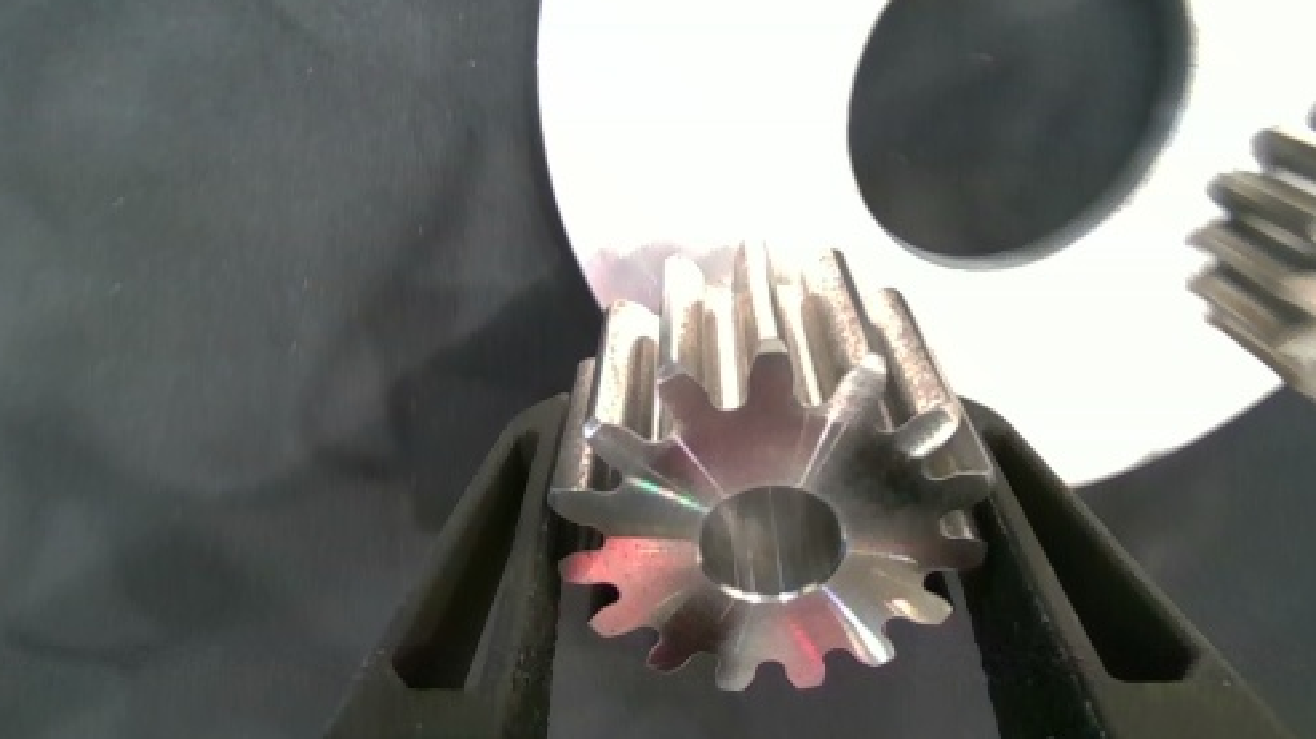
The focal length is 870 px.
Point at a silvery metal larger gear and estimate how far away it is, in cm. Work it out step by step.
Position in the image: (770, 412)
Opposite edges: (560, 449), (988, 491)
Apparent span = sqrt((988 - 560)**2 + (491 - 449)**2) = 430 px
Actual span ~ 4.7 cm
Depth = focal length * actual span / apparent span = 870 * 4.7 / 430 = 9.5 cm
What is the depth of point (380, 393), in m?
0.16
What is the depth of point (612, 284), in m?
0.14
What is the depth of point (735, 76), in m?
0.12
